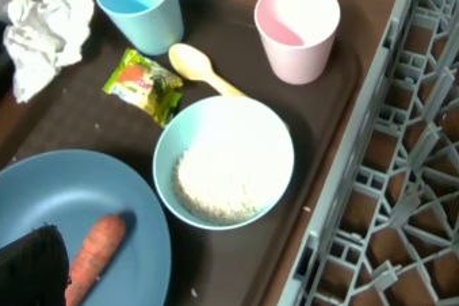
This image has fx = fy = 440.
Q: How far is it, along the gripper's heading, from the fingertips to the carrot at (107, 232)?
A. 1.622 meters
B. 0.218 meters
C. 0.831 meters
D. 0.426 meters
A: B
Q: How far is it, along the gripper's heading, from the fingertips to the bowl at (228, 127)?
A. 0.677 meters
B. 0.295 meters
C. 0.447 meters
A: B
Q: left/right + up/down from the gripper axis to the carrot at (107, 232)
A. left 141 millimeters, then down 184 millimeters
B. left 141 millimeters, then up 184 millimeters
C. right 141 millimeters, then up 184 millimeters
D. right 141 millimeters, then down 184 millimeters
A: A
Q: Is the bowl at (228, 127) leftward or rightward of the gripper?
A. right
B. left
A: B
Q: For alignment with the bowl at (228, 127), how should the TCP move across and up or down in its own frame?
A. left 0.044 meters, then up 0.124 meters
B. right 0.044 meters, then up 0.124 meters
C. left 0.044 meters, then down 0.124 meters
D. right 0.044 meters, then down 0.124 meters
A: C
